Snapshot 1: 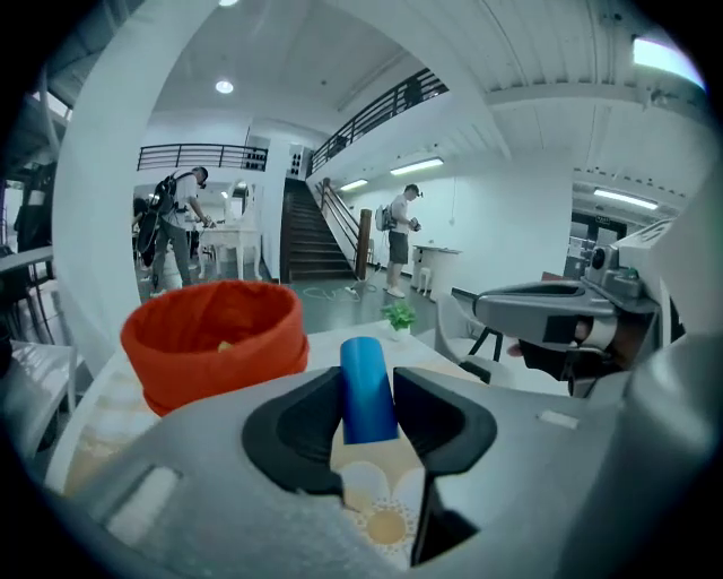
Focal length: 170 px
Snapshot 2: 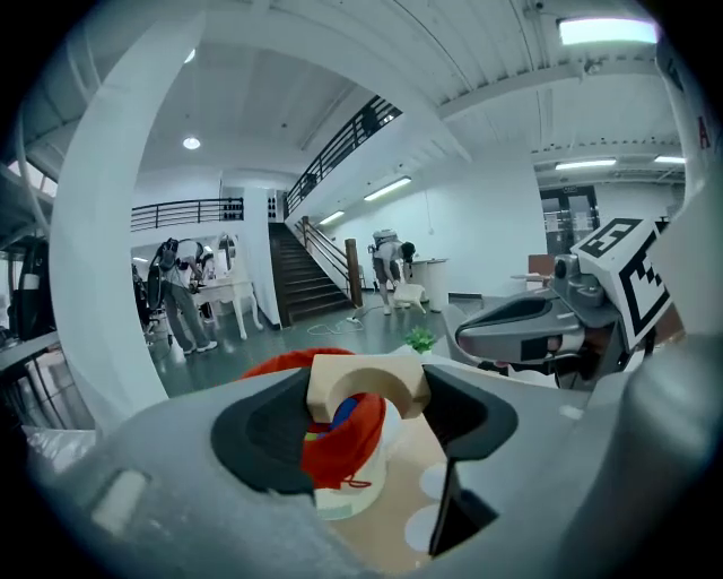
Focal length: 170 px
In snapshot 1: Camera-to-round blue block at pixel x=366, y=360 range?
0.3 ft
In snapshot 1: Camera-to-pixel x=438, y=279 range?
7.5 ft
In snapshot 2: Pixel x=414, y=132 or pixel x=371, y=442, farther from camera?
Pixel x=414, y=132
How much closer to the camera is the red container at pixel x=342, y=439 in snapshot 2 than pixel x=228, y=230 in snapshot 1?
5.7 ft
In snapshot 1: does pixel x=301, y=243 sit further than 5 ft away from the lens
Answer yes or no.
Yes
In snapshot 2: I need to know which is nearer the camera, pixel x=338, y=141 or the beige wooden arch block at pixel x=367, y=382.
The beige wooden arch block at pixel x=367, y=382
